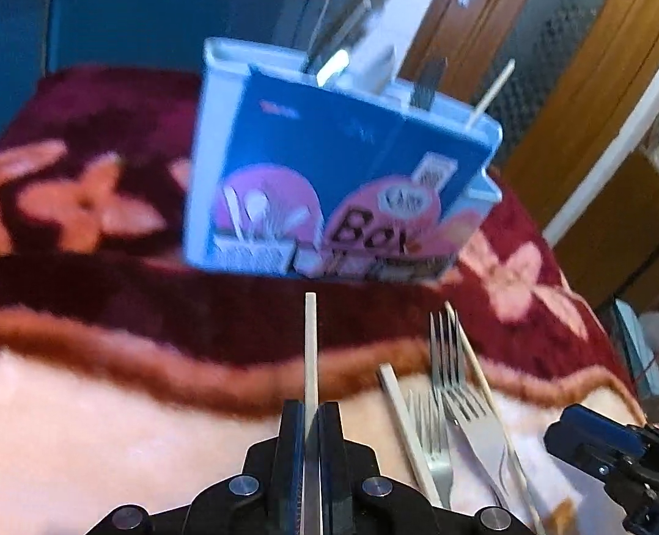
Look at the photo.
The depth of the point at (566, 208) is 1.364 metres.
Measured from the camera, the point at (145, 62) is 0.568 metres away.
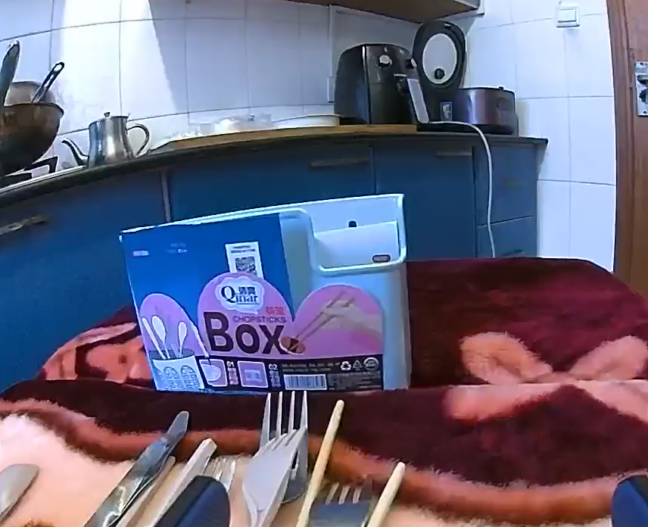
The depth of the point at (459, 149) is 1.186 metres.
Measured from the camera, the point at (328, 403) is 0.256 metres away.
